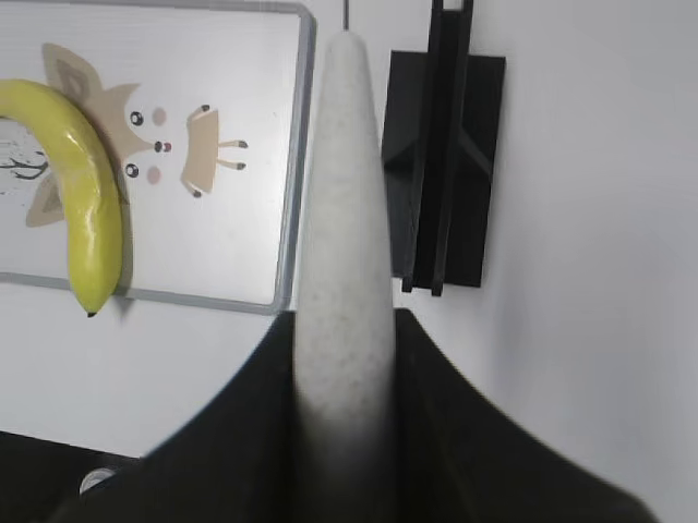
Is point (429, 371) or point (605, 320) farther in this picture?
point (605, 320)

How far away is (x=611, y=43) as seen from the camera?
348 mm

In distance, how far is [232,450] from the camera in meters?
0.069

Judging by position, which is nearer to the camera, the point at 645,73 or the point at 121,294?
the point at 645,73

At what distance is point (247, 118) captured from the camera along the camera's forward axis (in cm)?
38.0

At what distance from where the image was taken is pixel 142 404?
400mm

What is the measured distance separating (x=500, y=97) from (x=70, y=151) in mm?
293

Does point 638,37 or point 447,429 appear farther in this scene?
point 638,37

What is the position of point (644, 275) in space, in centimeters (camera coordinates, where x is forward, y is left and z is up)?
(34.9, -18.9, -2.2)

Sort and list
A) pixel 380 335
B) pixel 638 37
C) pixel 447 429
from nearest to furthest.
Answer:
1. pixel 447 429
2. pixel 380 335
3. pixel 638 37

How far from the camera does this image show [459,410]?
7.8 centimetres

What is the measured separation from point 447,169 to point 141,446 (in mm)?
313

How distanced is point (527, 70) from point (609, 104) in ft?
0.185

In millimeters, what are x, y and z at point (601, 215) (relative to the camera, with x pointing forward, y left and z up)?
(352, -164, 17)

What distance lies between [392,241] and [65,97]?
263 millimetres

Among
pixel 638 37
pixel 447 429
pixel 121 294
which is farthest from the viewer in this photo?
pixel 121 294

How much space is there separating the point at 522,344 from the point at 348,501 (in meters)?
0.298

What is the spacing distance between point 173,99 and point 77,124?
66mm

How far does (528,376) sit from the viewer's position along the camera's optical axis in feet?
1.184

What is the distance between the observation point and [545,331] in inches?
14.13

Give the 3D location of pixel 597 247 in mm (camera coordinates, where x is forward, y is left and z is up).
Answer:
(353, -161, -4)

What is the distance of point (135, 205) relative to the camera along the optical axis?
393 millimetres

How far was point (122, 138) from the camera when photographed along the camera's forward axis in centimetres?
39.3
